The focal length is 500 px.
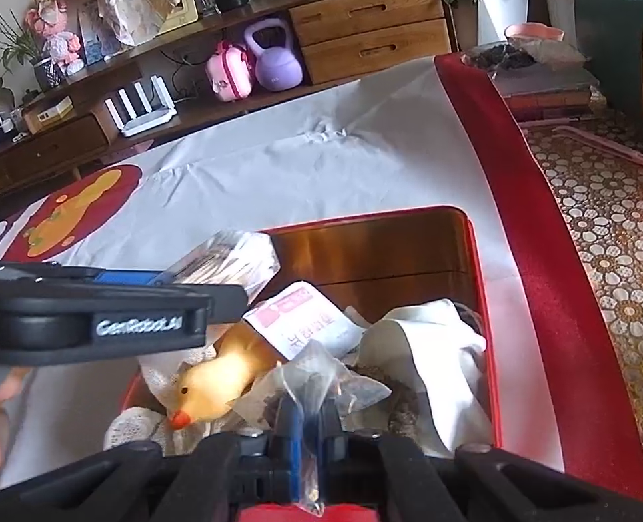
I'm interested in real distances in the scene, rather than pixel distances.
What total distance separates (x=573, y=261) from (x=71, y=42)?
2.116 m

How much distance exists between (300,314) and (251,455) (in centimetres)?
15.1

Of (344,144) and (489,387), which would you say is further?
(344,144)

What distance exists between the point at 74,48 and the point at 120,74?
0.303 metres

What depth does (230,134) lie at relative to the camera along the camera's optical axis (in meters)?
0.627

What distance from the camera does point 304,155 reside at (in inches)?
20.16

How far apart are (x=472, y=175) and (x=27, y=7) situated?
2.164 meters

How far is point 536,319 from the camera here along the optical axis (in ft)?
0.896

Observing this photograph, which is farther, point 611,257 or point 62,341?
point 611,257

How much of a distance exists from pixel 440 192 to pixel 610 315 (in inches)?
7.08

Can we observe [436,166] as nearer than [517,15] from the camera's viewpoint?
Yes

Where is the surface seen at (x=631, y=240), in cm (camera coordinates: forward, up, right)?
(30.3, 1.8, 21.9)

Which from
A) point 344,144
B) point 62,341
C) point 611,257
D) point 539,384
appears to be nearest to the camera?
point 62,341

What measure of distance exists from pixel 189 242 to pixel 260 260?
22.9 centimetres

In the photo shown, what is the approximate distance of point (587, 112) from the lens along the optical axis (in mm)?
440

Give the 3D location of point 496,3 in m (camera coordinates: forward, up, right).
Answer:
(1.387, 0.842, 0.568)

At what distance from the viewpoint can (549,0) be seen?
139.9 centimetres

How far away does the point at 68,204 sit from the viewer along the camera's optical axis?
2.063 ft

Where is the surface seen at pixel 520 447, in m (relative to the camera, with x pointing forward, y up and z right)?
(0.217, -0.089, 0.098)

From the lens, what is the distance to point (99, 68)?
5.515 feet

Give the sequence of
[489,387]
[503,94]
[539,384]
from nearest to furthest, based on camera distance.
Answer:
[489,387] → [539,384] → [503,94]

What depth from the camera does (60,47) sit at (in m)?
1.733

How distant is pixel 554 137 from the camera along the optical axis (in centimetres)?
42.4
